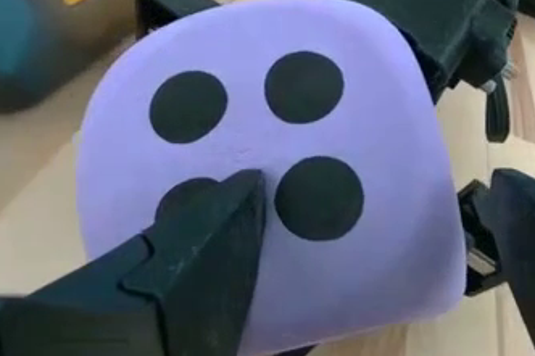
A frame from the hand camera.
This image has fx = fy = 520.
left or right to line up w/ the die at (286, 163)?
left

